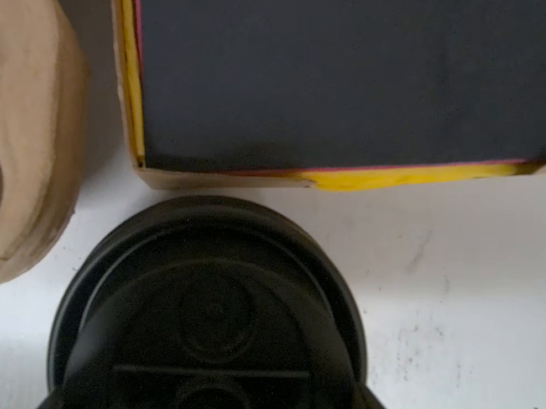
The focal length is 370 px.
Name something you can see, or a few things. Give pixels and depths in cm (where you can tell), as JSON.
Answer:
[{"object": "top lid", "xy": [206, 331]}, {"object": "dark sheet", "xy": [413, 16], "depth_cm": 15.0}]

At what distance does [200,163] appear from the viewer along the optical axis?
0.123 metres

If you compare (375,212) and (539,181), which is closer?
(375,212)

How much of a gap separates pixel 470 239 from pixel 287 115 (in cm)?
12.8

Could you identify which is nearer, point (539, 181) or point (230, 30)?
point (230, 30)

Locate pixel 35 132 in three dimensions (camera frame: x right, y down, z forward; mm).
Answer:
(-64, -18, 90)

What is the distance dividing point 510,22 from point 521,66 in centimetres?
1.6

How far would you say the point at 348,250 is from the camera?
19.2 cm

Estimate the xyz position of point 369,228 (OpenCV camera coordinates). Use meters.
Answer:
(0.045, 0.011, 0.196)

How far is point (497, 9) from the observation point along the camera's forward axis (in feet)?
0.516

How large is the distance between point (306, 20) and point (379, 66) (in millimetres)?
31

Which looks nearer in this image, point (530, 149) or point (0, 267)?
point (0, 267)

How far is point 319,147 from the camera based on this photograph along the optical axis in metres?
0.136

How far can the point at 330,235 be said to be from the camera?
0.189 meters

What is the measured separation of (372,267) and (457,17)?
10.4cm

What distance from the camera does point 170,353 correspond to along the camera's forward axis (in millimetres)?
88

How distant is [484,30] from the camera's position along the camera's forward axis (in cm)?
15.6

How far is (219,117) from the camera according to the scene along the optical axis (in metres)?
0.127
